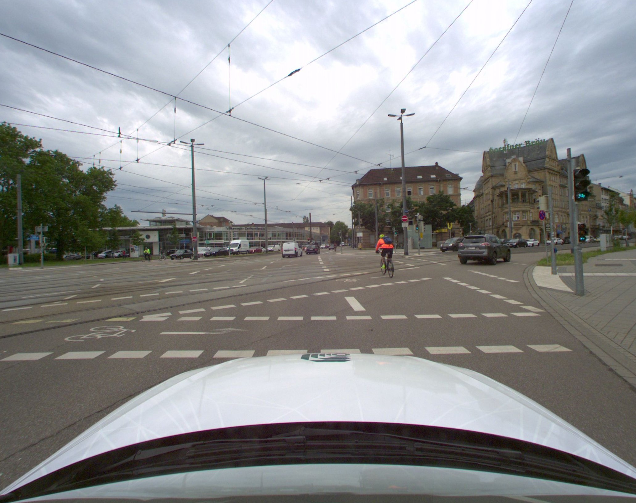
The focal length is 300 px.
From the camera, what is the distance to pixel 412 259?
23413 mm

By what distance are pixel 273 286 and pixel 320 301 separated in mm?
2733

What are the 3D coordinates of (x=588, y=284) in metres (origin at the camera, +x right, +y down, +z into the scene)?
(8.02, 0.96, 8.78)

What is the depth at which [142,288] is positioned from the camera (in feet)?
35.8

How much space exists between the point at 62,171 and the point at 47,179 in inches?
446

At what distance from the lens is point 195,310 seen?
6.68 meters

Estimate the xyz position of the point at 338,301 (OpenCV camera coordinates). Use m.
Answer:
(0.52, 1.21, 7.44)

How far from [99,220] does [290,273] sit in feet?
188

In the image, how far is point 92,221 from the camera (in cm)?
5365

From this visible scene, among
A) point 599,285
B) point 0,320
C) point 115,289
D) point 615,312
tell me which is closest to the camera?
point 615,312

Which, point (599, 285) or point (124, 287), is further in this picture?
point (124, 287)

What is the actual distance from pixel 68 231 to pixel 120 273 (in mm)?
40851

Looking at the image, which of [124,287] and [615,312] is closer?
[615,312]

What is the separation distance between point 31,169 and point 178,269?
49.2 metres

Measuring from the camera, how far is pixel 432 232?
63296 millimetres

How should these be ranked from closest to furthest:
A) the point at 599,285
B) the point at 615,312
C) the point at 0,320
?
the point at 615,312
the point at 0,320
the point at 599,285

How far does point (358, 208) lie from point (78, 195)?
164 feet

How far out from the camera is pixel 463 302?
7155 millimetres

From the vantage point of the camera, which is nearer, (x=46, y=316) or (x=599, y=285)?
(x=46, y=316)

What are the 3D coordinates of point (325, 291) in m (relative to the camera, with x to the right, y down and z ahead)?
(0.25, 1.14, 8.80)

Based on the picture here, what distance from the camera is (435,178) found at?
68.9m

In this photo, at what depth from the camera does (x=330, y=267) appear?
17.4m

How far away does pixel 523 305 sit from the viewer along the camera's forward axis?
6728 mm
